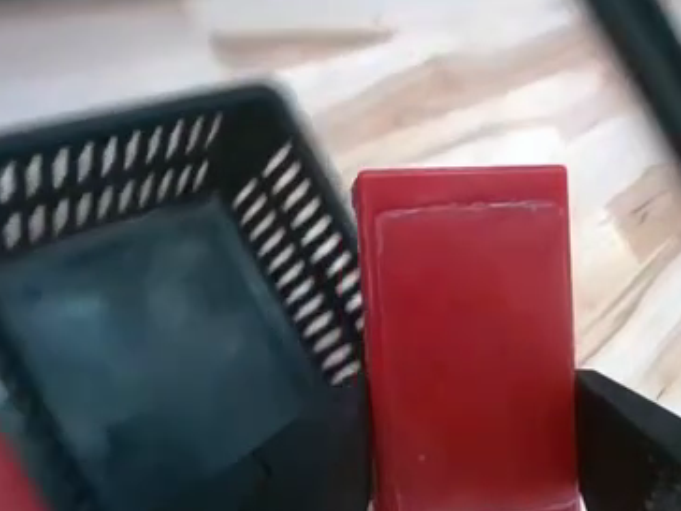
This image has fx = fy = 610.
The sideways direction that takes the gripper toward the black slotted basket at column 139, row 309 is left.
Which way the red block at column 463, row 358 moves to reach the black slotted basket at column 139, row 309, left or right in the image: left.
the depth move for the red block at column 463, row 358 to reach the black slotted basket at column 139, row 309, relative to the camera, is farther
